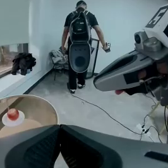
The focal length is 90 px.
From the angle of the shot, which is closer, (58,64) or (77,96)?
(77,96)

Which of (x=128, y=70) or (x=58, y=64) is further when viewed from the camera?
(x=58, y=64)

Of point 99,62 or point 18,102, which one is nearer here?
point 18,102

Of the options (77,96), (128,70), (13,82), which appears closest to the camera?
(128,70)

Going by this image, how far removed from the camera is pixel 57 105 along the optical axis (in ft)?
5.096

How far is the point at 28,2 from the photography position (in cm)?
124.7

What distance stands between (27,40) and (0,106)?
4.810ft

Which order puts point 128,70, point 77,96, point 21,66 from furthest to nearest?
point 77,96
point 21,66
point 128,70

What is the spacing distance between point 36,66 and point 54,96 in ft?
2.466

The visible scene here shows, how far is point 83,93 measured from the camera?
203.1 cm

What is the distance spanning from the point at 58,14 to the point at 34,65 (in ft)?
5.867

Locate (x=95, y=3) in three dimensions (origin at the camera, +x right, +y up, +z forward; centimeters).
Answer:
(42.6, 222.9, 224.4)

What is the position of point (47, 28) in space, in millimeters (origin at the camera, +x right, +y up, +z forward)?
(-819, 1345, 1972)

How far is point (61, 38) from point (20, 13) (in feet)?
5.030

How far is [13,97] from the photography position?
78.3cm

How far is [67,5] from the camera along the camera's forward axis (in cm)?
224.6

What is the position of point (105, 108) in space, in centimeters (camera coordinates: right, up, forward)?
(39.4, -44.1, 171.6)

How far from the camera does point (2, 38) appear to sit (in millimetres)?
932

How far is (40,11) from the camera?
1.457 metres

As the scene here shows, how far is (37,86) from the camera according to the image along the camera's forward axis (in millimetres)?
1941

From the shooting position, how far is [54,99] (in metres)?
1.665

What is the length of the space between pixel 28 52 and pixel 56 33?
1.207 meters

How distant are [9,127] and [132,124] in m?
1.647
